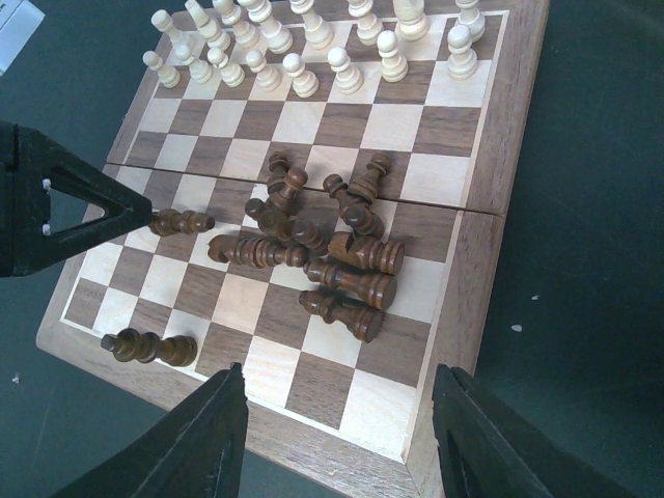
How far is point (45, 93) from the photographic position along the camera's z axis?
426 millimetres

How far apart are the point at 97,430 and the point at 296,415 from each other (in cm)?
16.5

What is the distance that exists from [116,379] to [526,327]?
23.9 centimetres

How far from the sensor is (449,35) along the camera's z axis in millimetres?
202

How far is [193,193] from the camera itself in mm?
270

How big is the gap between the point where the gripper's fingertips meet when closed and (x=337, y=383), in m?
0.11

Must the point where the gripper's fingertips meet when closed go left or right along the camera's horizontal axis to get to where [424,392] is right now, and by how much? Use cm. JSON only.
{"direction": "right", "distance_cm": 4.1}

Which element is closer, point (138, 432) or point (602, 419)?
point (602, 419)

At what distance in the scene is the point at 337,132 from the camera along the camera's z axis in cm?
24.1

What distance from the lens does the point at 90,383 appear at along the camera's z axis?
0.29m

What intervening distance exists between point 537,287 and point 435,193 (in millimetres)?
69

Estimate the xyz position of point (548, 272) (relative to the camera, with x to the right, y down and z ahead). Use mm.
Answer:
(110, 11, 201)

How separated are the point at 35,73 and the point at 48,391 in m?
0.35

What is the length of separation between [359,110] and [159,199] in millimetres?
149

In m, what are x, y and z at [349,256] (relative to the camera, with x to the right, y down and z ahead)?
(0.011, 0.003, 0.203)

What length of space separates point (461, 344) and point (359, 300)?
53 millimetres

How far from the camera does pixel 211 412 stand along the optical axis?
71 millimetres

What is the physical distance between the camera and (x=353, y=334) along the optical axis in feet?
0.67

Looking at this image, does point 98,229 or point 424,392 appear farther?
point 98,229

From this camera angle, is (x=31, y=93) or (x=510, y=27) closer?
(x=510, y=27)

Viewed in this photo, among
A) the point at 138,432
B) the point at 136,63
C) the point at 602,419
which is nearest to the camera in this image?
the point at 602,419

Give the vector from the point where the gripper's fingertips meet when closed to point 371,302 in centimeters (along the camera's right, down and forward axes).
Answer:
(1.8, -0.9, 9.4)

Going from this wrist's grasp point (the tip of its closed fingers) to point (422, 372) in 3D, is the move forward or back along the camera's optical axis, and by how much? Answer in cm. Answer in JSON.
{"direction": "forward", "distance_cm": 9.0}

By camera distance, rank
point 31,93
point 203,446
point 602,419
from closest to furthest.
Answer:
point 203,446, point 602,419, point 31,93

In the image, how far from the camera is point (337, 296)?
0.686 feet

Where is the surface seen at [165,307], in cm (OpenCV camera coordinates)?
(-10.1, 3.6, 25.2)

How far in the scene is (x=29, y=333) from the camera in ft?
1.07
